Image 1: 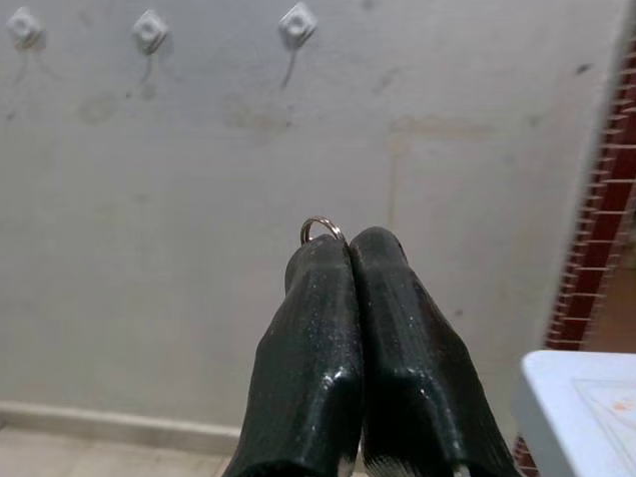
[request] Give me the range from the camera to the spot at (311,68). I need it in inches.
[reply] 24.7 in.
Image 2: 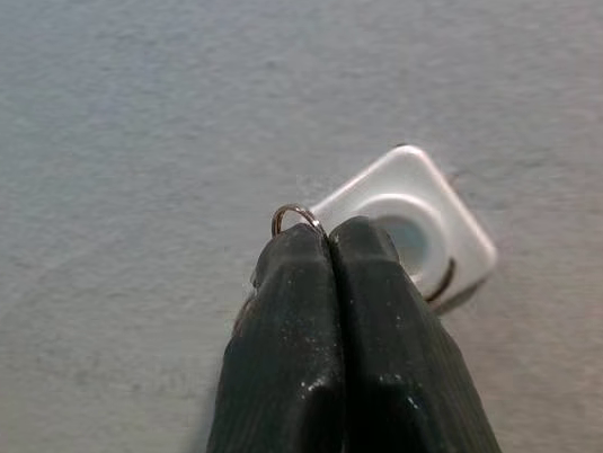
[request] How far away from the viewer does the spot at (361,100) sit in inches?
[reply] 4.7 in.
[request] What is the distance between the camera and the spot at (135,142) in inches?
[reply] 5.5 in.
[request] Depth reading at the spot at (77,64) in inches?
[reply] 5.4 in.
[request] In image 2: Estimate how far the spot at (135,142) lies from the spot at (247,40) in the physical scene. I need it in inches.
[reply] 1.8 in.
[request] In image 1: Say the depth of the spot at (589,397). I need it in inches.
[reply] 10.2 in.
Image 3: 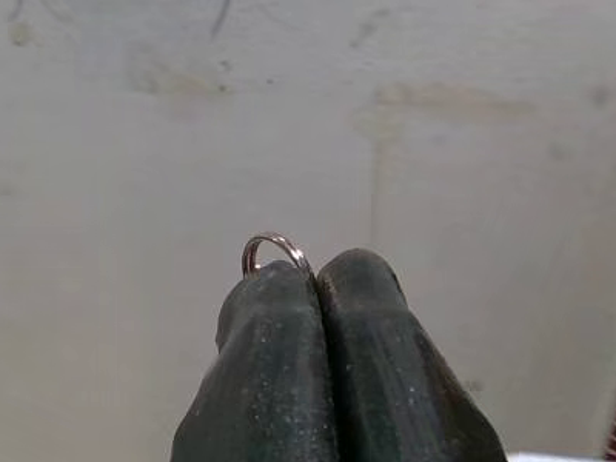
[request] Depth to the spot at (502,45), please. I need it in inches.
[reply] 24.3 in.
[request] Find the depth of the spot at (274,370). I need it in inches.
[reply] 2.5 in.
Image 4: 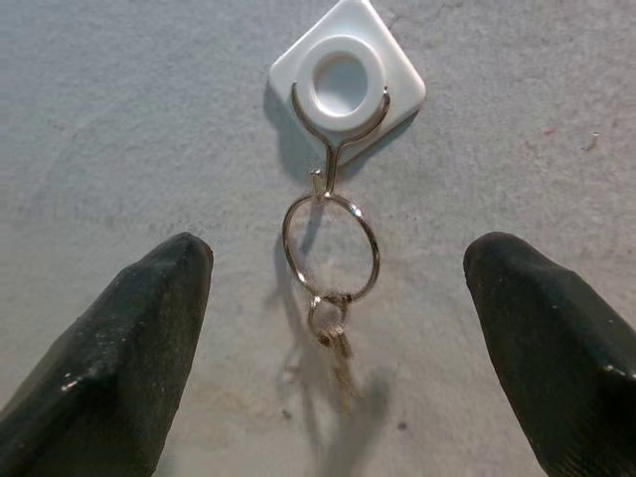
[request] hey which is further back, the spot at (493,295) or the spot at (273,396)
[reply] The spot at (273,396).
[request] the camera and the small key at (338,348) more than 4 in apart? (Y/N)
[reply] Y.
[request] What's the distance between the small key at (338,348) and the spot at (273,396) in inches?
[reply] 1.7 in.
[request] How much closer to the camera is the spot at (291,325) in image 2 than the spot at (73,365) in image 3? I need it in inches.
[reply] 31.0 in.
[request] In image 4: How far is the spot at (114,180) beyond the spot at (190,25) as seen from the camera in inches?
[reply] 1.3 in.
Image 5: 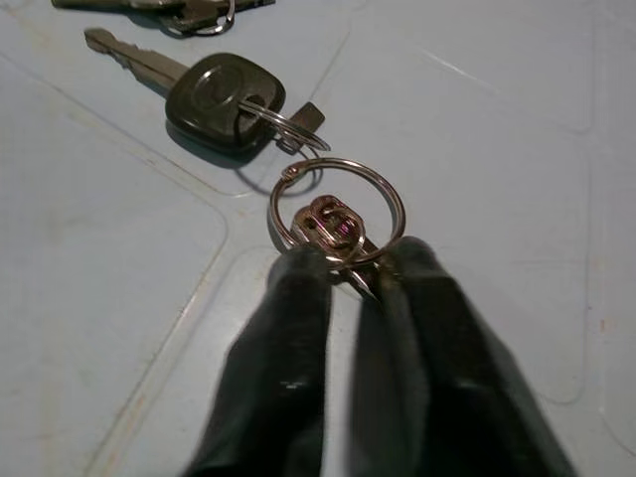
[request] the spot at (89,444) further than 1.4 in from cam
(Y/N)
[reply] Y.
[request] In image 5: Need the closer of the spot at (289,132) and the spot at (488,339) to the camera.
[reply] The spot at (488,339).
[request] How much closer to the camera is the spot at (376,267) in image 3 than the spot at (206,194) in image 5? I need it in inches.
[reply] 0.9 in.
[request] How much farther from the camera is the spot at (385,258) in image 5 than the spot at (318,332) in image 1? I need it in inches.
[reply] 1.9 in.
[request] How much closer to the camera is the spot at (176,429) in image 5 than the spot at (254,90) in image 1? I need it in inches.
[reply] 22.6 in.
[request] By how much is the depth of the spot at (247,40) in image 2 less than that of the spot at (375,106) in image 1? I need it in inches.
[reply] 20.1 in.
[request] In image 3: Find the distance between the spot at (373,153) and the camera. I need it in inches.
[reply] 26.8 in.
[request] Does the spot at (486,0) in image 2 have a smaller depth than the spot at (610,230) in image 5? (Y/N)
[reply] Y.
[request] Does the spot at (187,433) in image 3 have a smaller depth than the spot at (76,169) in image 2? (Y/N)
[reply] Y.
